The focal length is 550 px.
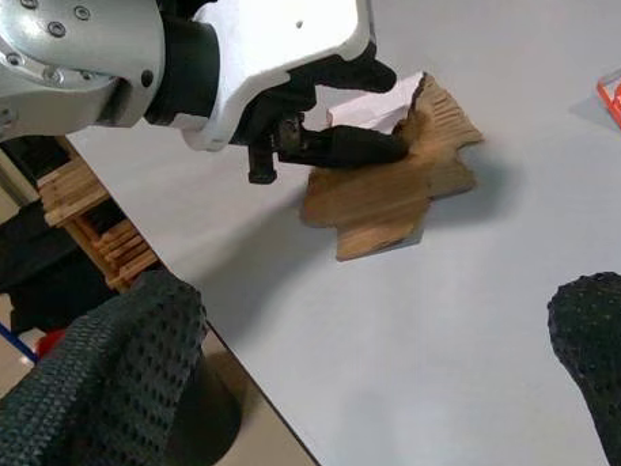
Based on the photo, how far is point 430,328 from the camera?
20.5 cm

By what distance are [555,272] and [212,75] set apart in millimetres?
156

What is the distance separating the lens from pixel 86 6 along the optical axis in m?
0.206

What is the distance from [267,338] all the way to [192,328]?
0.143 metres

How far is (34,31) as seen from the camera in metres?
0.195

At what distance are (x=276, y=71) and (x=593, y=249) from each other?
13.7 cm

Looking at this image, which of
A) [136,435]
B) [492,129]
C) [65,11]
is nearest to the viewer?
[136,435]

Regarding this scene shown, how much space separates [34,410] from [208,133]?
0.195 meters

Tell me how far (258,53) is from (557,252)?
13.8 centimetres

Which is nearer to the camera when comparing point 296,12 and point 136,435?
point 136,435

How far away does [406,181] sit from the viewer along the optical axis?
0.908ft

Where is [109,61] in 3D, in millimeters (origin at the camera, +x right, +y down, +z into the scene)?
(-73, -62, 208)

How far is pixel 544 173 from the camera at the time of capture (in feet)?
0.807

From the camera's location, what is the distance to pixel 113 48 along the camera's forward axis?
0.684 feet

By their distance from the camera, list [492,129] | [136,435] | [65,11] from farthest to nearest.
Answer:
[492,129] → [65,11] → [136,435]

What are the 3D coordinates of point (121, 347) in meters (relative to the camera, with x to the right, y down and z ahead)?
(-0.025, 0.015, 0.074)

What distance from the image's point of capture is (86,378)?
0.067 m

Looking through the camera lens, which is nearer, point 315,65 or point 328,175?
point 315,65

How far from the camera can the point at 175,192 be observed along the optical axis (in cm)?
37.5

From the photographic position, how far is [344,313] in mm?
230

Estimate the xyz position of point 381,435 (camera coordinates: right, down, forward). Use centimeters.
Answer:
(2.3, 6.7, 18.0)

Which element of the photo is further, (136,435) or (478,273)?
(478,273)

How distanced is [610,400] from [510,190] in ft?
0.587
